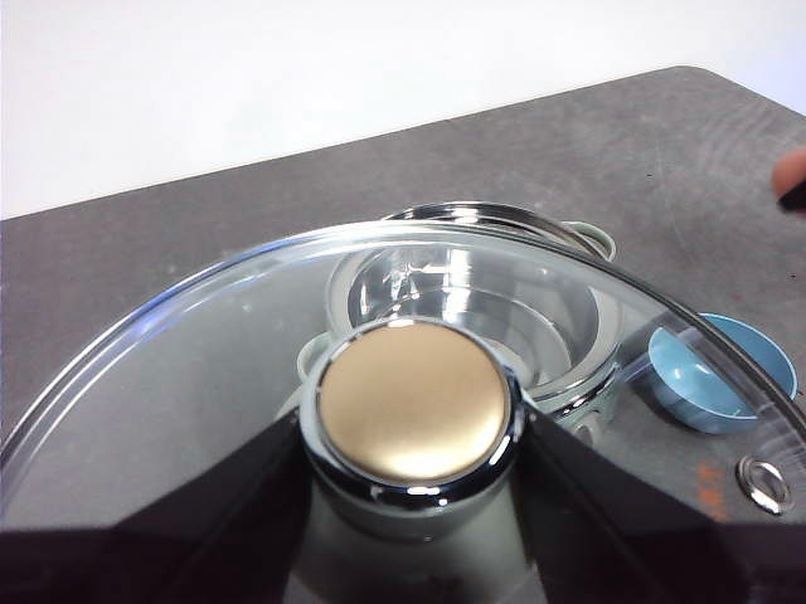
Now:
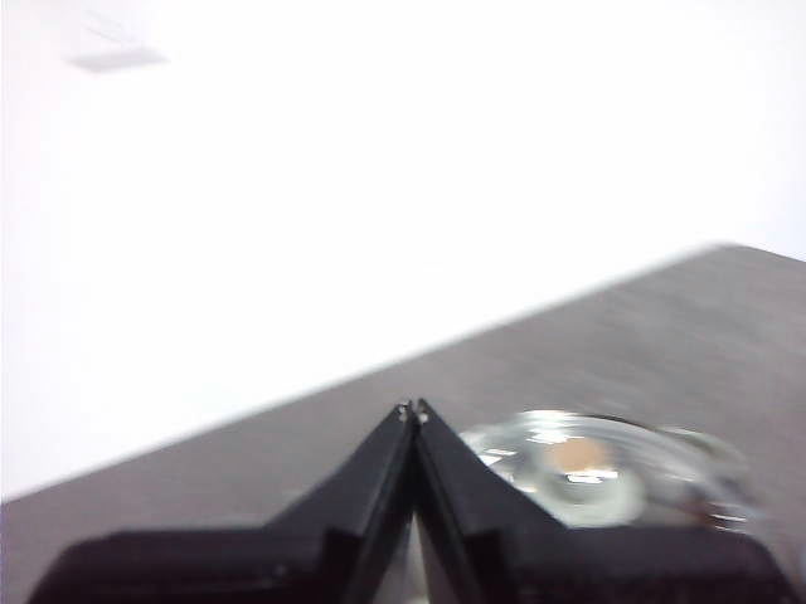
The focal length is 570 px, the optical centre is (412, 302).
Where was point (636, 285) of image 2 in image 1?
[583, 92]
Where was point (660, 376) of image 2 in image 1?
[581, 182]
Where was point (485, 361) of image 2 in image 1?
[421, 153]
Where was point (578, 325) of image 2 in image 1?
[518, 126]
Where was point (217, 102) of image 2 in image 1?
out of view
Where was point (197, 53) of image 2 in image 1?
out of view
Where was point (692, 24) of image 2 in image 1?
out of view
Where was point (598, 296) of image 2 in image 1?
[544, 99]
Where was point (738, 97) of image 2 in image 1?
out of view
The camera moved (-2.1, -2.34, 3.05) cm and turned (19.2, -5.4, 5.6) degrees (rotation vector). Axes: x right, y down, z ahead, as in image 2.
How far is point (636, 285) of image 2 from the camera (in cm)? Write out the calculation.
Match in image 1: (583, 92)
Lens distortion: small
With the camera's turn undone = (583, 92) rotated by (-19.2, 5.4, -5.6) degrees = (618, 271)
Parallax in x = 618 - 636 = -18 px
Pixels from centre = 618 - 412 = 206 px
Depth = (focal length · move right - pixels from centre · move ahead) / parallax = (570 · (-2.1) - 206 · 3.05) / (-18) = (-1197 - 628.3) / (-18) = -1825.3 / (-18) = 101.4 cm
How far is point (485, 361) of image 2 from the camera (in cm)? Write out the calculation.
Match in image 1: (421, 153)
Lens distortion: small
With the camera's turn undone = (421, 153) rotated by (-19.2, 5.4, -5.6) degrees = (469, 344)
Parallax in y = 344 - 361 = -17 px
Pixels from centre = 344 - 302 = 42 px
Depth = (focal length · move down - pixels from centre · move ahead) / parallax = (570 · (-2.34) - 42 · 3.05) / (-17) = (-1333.8 - 128.1) / (-17) = -1461.9 / (-17) = 86.0 cm
